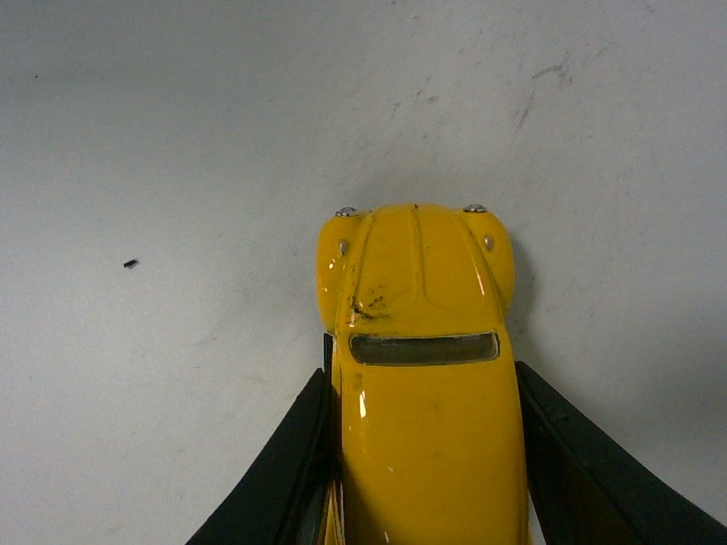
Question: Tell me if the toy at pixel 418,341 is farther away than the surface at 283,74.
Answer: no

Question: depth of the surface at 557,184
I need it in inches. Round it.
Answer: 5in or so.

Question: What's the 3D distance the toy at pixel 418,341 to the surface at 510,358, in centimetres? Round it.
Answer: About 2cm apart.

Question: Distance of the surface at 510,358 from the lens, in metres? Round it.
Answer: It's roughly 0.09m from the lens.

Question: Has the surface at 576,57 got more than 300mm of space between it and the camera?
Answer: no

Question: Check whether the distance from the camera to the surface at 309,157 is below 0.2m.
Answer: yes

